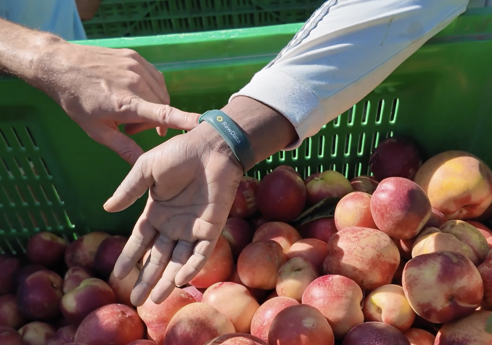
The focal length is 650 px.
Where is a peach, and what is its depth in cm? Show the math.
Position in the image: (442, 286)
Edges: (402, 277), (482, 295)
Span in pixels = √((482 - 402)² + (295 - 277)²) = 82 px
Real span ≈ 7.4 cm
Depth = focal length · real span / span in pixels = 650 · 7.4 / 82 = 58.7 cm
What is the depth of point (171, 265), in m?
0.575
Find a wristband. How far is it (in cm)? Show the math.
Position in the image: (231, 136)
Edges: (209, 110), (254, 165)
Span in pixels = √((254 - 209)² + (165 - 110)²) = 71 px
Real span ≈ 6.3 cm
Depth = focal length · real span / span in pixels = 650 · 6.3 / 71 = 57.7 cm
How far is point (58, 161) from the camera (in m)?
0.724
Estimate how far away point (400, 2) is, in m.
0.608
